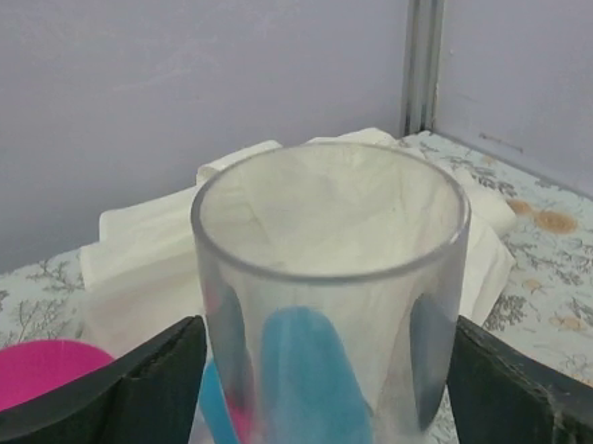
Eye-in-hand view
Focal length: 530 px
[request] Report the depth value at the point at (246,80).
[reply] ~55.5 cm.
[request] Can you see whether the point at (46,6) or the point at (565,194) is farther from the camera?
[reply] The point at (565,194).
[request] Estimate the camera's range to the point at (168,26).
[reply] ~49.1 cm.
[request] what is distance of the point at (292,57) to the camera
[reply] ~57.4 cm.
